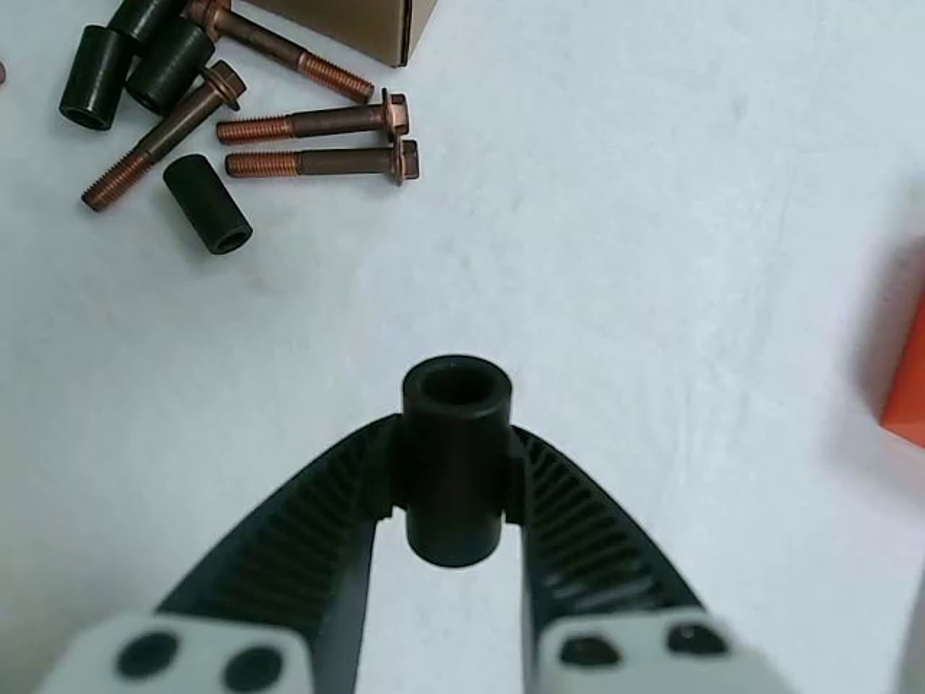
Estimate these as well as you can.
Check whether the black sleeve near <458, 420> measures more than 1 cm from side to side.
Yep
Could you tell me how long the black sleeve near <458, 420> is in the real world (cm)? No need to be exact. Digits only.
5
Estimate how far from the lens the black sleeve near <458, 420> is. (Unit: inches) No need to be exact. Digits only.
5
